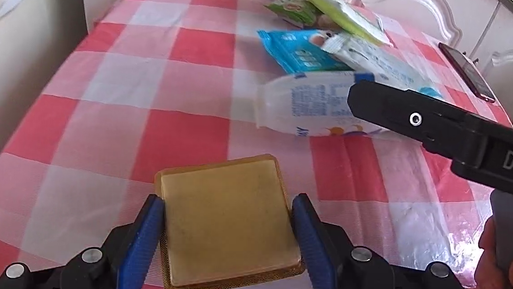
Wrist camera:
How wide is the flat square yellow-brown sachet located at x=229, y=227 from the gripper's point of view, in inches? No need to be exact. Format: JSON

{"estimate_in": 2}

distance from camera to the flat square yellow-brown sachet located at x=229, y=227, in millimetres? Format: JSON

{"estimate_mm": 113}

